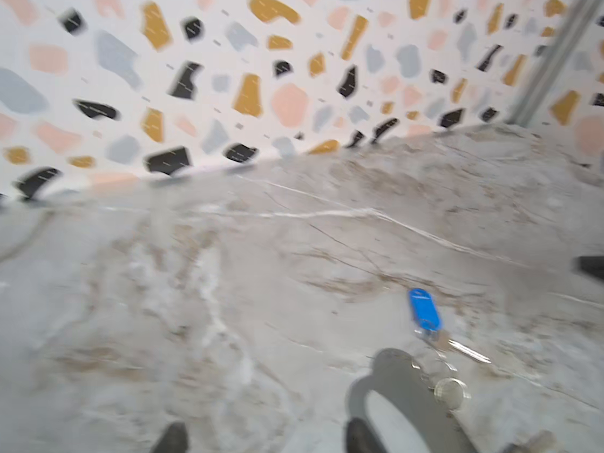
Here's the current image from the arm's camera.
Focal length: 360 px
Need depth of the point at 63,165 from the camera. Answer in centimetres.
Estimated at 38.9 cm.
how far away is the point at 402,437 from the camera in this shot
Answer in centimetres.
27.4 cm or so.
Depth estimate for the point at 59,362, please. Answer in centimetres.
25.8 cm or so.
